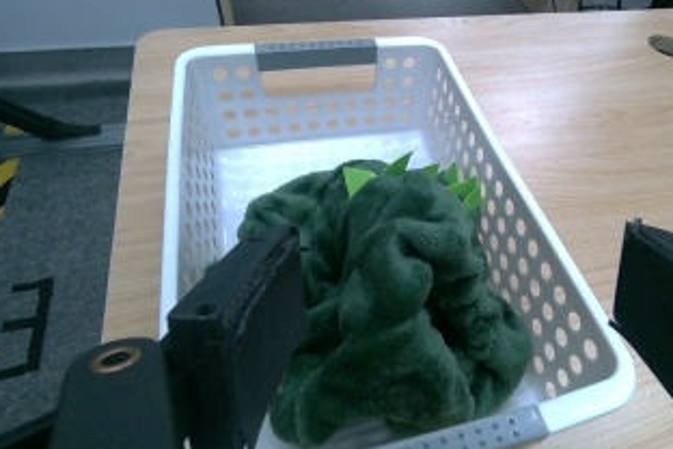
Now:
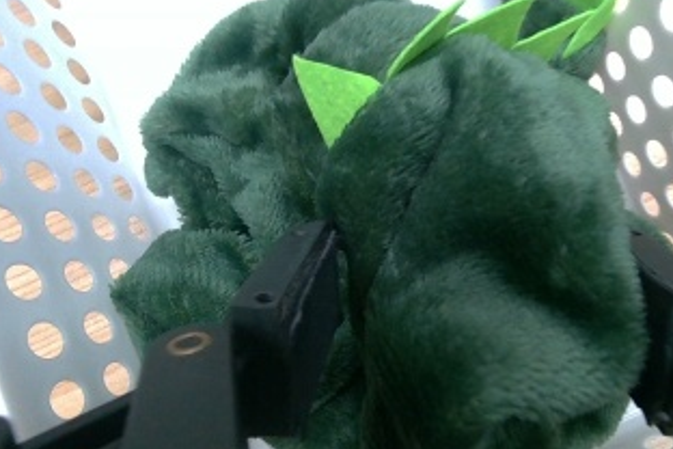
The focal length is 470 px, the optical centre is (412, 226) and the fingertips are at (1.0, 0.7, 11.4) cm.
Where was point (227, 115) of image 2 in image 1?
[295, 206]
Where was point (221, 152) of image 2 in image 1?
[285, 222]
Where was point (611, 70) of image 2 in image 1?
[483, 226]
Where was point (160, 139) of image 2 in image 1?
[257, 210]
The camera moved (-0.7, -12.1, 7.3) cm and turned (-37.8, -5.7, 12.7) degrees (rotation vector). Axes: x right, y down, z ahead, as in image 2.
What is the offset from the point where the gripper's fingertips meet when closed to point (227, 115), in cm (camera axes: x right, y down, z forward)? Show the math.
Same point in image 1: (295, 206)
Lens distortion: small
With the camera's turn undone = (295, 206) rotated by (37.8, 5.7, -12.7) degrees = (277, -130)
Shift in y = -130 - 115 = -245 px
Pixels from centre = -130 - 226 = -356 px
Depth = (focal length * move down - pixels from centre * move ahead) / shift = (470 * (-12.1) - (-356) * 7.3) / (-245) = (-5687 - (-2598.8)) / (-245) = -3088.2 / (-245) = 12.6 cm
Right of the camera = (x - centre x) * depth / focal length = (227 - 412) * 12.6 / 470 = -5.0 cm
Down from the camera = (y - centre y) * depth / focal length = (115 - 226) * 12.6 / 470 = -3.0 cm
From the fingertips = (right, down, depth) - fingertips = (-5.0, -3.0, 12.6) - (1.0, 0.7, 11.4) = (-6.0, -3.7, 1.2) cm
Would closing now pinch that exact spot? no
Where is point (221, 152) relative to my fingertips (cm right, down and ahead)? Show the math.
Same point in image 1: (285, 222)
Lens distortion: small
With the camera's turn undone = (285, 222) rotated by (37.8, 5.7, -12.7) degrees = (273, -103)
Shift in y = -103 - 152 = -255 px
Pixels from centre = -103 - 226 = -329 px
Depth = (focal length * move down - pixels from centre * move ahead) / shift = (470 * (-12.1) - (-329) * 7.3) / (-255) = (-5687 - (-2401.7)) / (-255) = -3285.3 / (-255) = 12.9 cm
Right of the camera = (x - centre x) * depth / focal length = (221 - 412) * 12.9 / 470 = -5.2 cm
Down from the camera = (y - centre y) * depth / focal length = (152 - 226) * 12.9 / 470 = -2.0 cm
From the fingertips = (right, down, depth) - fingertips = (-5.2, -2.0, 12.9) - (1.0, 0.7, 11.4) = (-6.2, -2.7, 1.5) cm
Would closing now pinch that exact spot? no
